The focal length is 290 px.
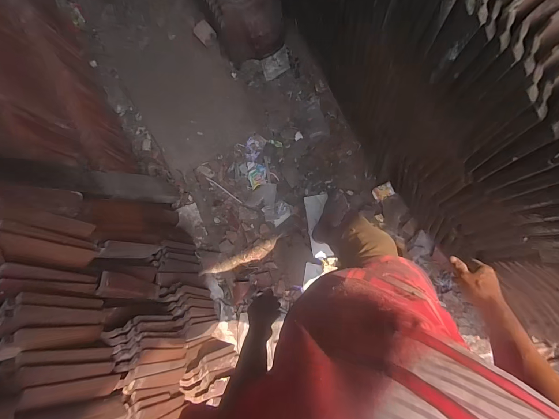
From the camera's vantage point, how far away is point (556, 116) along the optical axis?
466mm

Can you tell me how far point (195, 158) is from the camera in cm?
165.0

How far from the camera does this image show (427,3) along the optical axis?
1.889ft

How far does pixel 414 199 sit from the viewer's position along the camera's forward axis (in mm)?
1192

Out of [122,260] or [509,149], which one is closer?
[509,149]

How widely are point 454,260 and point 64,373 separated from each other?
1.06 metres

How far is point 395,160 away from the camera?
1123 mm

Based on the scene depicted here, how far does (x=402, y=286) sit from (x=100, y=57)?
217.8 centimetres

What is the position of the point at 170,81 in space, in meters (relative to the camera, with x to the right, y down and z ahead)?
(-0.572, -0.671, 1.538)

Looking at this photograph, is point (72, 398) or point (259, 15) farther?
point (259, 15)

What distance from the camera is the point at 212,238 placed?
59.60 inches

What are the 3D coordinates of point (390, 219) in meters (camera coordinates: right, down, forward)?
(0.509, 0.044, 1.339)

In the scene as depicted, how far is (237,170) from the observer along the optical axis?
153.0 centimetres

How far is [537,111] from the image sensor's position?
484mm

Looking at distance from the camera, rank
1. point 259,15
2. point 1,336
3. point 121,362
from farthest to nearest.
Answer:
1. point 259,15
2. point 121,362
3. point 1,336

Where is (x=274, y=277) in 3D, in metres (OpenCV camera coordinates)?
(-0.023, 0.342, 1.467)

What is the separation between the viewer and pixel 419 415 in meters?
0.21

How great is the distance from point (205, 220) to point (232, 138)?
0.47 m

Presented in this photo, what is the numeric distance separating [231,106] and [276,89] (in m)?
0.26

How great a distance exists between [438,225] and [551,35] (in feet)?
2.71

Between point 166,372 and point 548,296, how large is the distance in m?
1.21

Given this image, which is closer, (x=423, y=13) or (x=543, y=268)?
(x=423, y=13)

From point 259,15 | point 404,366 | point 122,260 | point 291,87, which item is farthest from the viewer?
point 291,87
